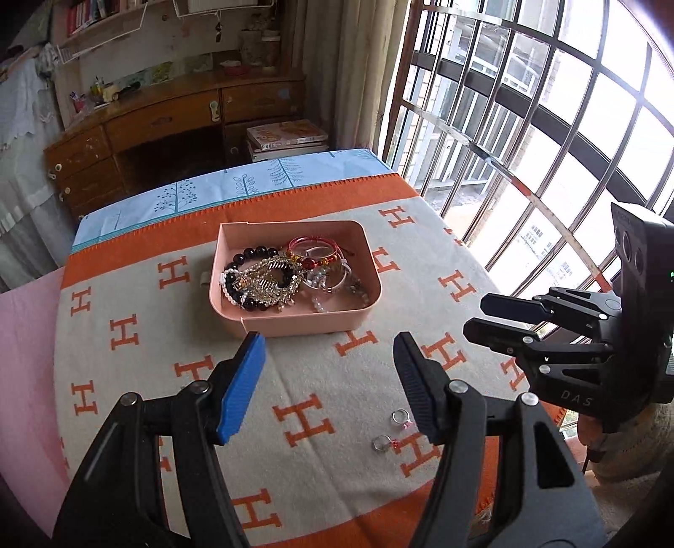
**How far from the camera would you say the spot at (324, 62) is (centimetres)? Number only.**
73.1

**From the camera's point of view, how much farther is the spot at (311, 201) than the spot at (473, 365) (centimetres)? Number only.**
14.9

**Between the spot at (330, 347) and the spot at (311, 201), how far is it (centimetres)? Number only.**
24.0

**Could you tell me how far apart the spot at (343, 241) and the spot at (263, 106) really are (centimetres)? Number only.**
85.7

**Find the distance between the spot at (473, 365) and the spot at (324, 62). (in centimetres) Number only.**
99.4

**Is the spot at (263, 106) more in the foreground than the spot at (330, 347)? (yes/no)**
No

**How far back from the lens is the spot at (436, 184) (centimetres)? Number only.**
142.0

